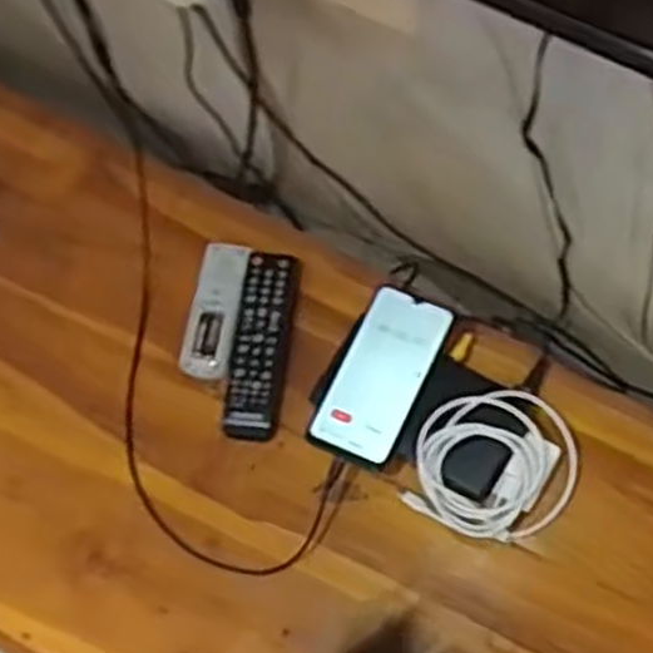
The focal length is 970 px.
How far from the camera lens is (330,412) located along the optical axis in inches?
32.09

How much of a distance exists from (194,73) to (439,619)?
0.516 meters

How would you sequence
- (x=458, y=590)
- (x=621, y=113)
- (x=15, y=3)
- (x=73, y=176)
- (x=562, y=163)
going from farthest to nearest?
(x=15, y=3) → (x=73, y=176) → (x=458, y=590) → (x=562, y=163) → (x=621, y=113)

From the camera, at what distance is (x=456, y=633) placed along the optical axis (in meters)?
0.758

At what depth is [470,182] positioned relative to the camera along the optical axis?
2.819ft

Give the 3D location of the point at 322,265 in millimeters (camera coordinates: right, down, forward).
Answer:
(-1, -53, 904)

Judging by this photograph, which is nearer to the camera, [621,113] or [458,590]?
[621,113]

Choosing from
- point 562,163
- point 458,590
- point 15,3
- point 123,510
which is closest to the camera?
point 562,163

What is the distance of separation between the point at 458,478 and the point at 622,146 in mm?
295

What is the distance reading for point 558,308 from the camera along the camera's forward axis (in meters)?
0.848

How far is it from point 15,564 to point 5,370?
210mm

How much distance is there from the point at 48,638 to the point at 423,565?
31.7 centimetres

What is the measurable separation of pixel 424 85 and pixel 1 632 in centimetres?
57.3

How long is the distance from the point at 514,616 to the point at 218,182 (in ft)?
1.814

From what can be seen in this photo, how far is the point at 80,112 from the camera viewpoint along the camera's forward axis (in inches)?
47.44

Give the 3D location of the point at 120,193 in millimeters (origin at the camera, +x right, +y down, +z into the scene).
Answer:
(-191, -122, 999)

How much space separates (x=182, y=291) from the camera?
930mm

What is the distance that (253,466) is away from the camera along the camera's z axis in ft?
2.816

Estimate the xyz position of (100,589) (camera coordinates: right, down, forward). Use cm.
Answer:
(-19.0, 22.5, 84.3)

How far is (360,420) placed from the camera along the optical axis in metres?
0.809

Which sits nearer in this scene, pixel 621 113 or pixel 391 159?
pixel 621 113

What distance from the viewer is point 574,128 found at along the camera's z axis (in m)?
0.664

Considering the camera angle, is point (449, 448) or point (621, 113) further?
point (449, 448)
